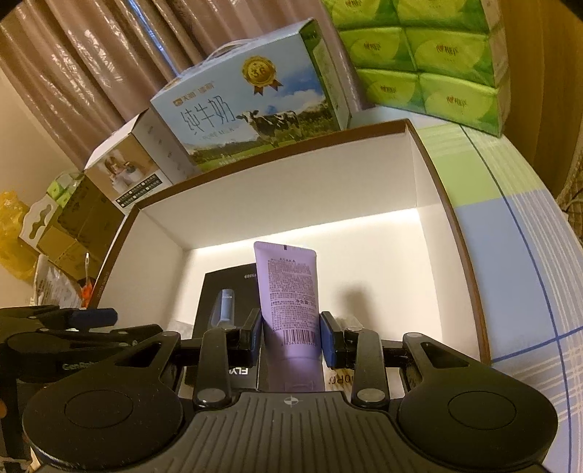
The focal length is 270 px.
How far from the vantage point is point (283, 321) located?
127 millimetres

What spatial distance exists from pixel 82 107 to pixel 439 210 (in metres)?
1.71

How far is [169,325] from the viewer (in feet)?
1.06

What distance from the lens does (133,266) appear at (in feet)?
0.98

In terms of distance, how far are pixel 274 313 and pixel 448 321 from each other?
13.9cm

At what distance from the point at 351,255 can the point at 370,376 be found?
0.22 metres

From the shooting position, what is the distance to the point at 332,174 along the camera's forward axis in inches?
10.04

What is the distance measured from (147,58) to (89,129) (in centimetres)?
61.5

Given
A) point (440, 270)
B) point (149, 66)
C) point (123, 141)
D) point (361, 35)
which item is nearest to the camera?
point (440, 270)

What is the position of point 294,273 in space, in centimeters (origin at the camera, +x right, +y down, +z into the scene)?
(0.2, 1.1, 14.4)

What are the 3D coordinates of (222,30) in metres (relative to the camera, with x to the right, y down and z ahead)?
(-0.301, -0.966, 0.866)

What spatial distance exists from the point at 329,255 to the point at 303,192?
7.3cm

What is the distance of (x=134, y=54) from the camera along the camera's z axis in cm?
86.1

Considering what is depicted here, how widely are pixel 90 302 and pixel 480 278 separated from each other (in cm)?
39.6

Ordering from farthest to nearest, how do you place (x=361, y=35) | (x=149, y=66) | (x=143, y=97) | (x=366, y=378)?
(x=143, y=97)
(x=149, y=66)
(x=361, y=35)
(x=366, y=378)

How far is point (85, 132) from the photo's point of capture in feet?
3.89

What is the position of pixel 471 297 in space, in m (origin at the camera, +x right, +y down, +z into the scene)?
(0.089, 0.022, 0.112)

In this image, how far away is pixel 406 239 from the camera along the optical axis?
264mm

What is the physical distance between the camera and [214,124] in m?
0.38

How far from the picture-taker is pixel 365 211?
0.29m

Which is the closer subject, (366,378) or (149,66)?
(366,378)

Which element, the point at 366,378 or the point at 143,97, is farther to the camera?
the point at 143,97
